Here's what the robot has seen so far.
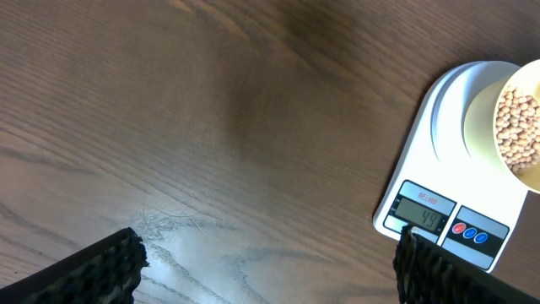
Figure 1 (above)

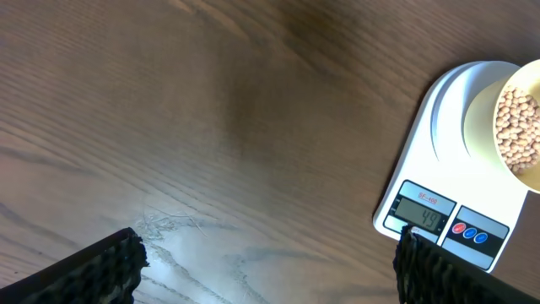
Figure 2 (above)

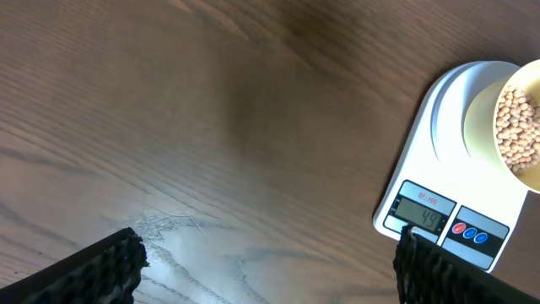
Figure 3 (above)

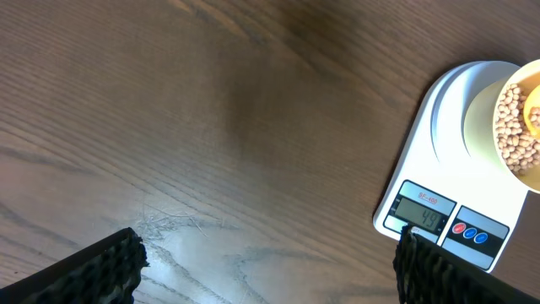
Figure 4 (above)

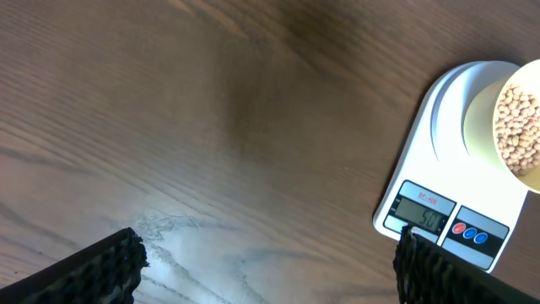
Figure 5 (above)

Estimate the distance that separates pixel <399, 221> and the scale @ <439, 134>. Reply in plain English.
Somewhere around 0.097 m.

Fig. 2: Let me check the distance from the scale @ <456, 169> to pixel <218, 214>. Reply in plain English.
I get 0.250 m.

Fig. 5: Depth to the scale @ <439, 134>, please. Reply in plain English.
It's about 0.274 m away.

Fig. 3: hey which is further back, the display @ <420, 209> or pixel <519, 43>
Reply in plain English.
Pixel <519, 43>, it's more distant.

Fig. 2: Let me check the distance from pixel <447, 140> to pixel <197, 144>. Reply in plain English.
Looks like 0.248 m.

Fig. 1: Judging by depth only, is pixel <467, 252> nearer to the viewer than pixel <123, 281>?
No.

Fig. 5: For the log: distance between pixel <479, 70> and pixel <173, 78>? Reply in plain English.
Close to 0.309 m.

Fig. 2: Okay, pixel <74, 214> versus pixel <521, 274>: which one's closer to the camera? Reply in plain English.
Pixel <74, 214> is nearer the lens.

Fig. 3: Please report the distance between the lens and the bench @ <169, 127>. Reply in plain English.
0.265 m, roughly.

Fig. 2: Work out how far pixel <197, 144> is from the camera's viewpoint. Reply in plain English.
Its depth is about 0.270 m.

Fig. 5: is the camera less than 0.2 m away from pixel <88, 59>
No.

